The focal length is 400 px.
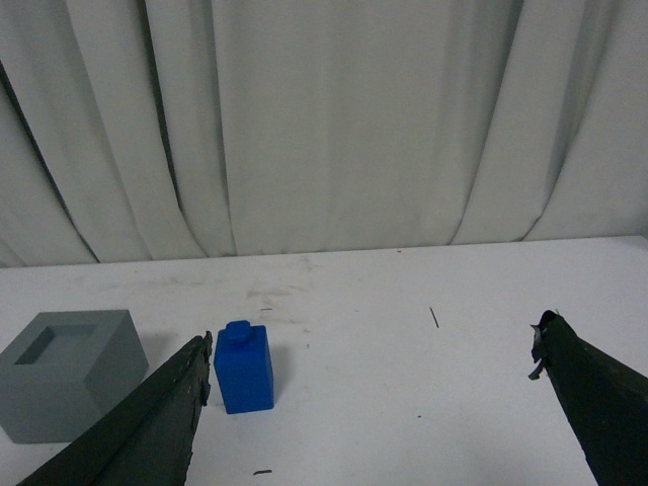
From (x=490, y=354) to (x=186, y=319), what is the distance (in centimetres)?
36.0

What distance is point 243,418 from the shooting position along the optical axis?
37.7 cm

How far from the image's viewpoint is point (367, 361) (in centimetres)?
43.6

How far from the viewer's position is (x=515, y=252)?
61.7 cm

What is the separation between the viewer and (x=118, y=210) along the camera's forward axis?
1.825ft

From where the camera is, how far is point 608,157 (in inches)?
21.52

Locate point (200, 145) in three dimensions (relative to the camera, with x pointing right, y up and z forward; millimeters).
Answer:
(-152, 126, 494)

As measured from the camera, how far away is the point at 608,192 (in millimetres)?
587

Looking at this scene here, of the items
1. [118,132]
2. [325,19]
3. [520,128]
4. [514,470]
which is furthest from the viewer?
[520,128]

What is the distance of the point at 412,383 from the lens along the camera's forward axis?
0.41 m

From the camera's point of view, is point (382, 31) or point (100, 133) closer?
point (382, 31)

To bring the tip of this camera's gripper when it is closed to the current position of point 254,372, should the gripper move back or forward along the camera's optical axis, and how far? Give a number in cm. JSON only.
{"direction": "forward", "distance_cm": 25.5}

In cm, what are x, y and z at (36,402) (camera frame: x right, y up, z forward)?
(-23.6, -12.7, 32.8)

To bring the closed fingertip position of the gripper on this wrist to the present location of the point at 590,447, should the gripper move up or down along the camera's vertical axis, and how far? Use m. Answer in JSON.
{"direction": "down", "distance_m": 0.019}

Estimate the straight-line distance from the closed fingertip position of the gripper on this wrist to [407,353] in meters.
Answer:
0.37

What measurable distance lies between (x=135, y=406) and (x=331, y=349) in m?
0.39

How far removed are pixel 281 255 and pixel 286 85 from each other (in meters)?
0.26

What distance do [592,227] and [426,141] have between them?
332 mm

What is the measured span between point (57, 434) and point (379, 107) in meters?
0.47

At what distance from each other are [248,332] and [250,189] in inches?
9.65

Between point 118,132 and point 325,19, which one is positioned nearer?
point 325,19

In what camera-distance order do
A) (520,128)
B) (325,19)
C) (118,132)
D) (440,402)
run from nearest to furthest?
(440,402) < (325,19) < (118,132) < (520,128)

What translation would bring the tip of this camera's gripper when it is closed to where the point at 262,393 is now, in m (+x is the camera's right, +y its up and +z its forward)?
(-0.065, -0.112, 0.271)

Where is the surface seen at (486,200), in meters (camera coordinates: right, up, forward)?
(0.232, 0.067, 0.577)

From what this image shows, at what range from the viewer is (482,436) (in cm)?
35.4

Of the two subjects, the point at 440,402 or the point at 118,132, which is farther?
the point at 118,132

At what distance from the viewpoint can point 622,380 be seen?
7.6 centimetres
